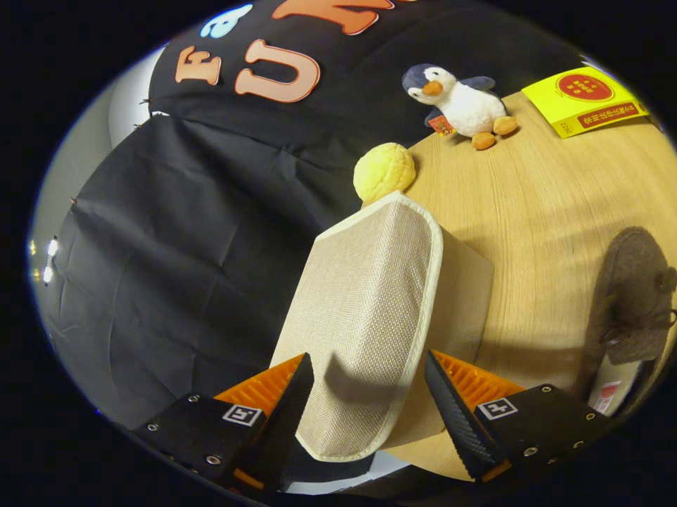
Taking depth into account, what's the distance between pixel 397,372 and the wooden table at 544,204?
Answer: 11.1 inches
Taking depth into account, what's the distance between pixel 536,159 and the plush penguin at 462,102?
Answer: 6.7 inches
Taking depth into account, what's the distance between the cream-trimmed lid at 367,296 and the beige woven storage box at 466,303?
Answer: 4.6 inches
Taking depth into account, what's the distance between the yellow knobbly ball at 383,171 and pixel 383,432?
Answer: 19.4 inches
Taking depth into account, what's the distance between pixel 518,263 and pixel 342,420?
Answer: 10.3 inches
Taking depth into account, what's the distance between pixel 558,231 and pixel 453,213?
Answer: 7.7 inches
